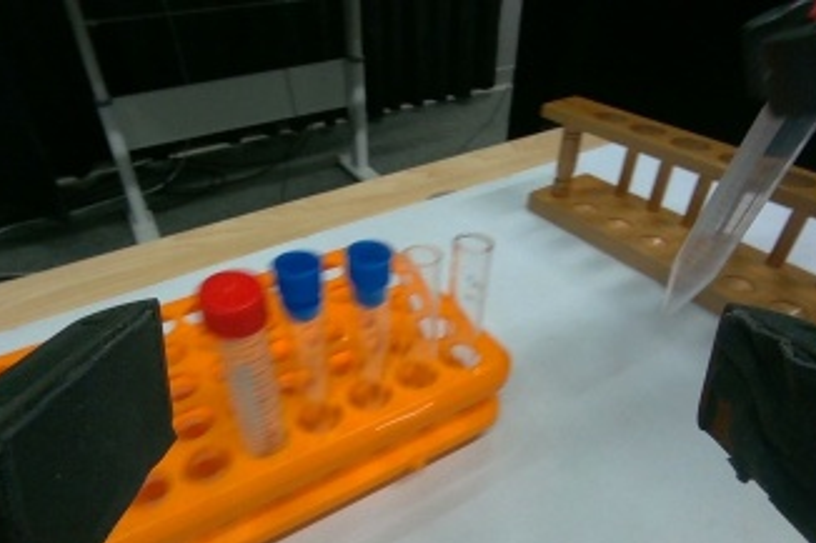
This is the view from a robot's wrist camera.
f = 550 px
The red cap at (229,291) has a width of 2 cm.
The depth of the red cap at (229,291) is 16 cm.
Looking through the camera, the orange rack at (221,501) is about 19 cm away.
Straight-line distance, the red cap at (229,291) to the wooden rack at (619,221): 33 cm.
